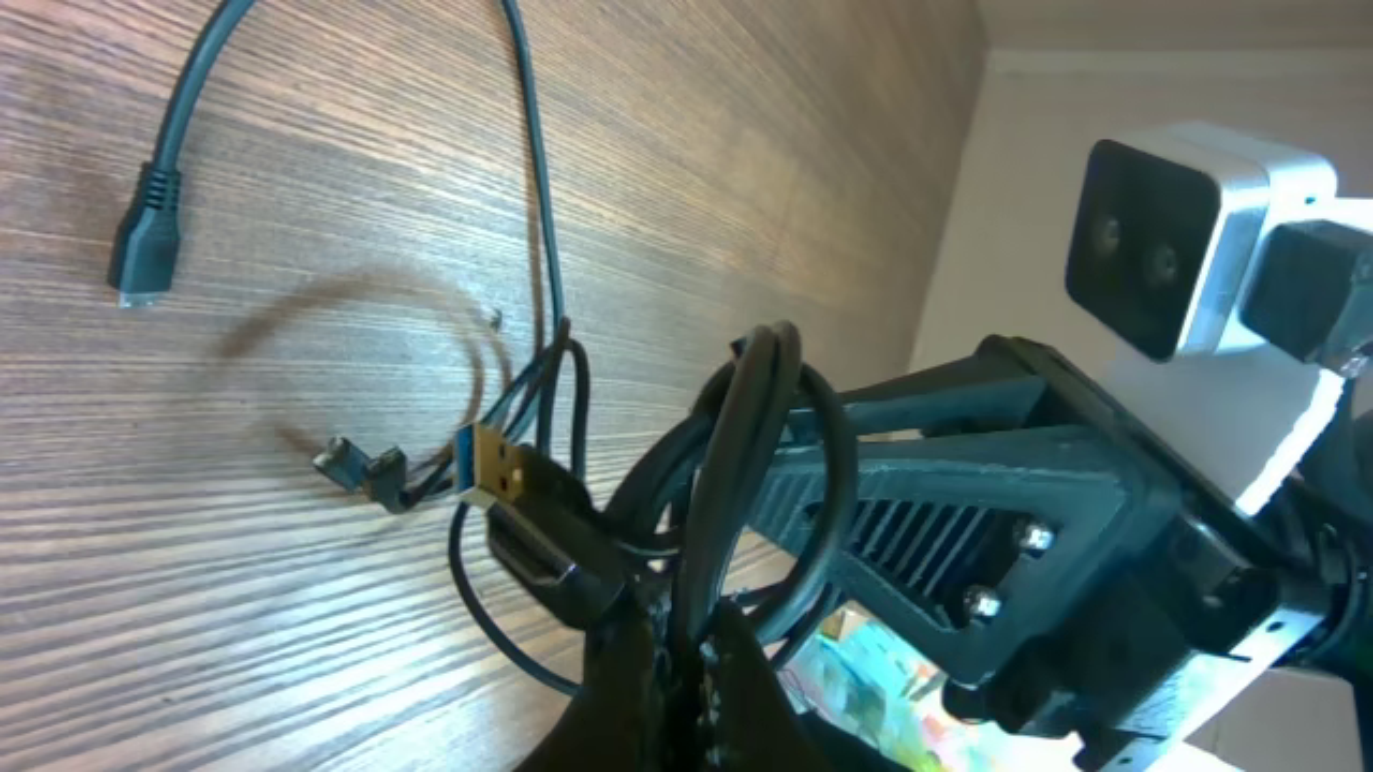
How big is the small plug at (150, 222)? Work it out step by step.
Physical size ≈ 4.2 cm
Edge pixels: (134, 305), (161, 171)
Size in pixels = sqrt((161 - 134)^2 + (305 - 171)^2) = 137 px
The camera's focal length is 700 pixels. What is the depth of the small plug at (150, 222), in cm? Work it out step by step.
Distance from the camera = focal length * physical size / size in pixels = 700 * 4.2 / 137 = 21.5 cm
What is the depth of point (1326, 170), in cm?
12.7
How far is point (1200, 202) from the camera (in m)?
0.135
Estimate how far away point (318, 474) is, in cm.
27.7
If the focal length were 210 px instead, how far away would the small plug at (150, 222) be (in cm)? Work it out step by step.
Distance from the camera = focal length * physical size / size in pixels = 210 * 4.2 / 137 = 6.4 cm
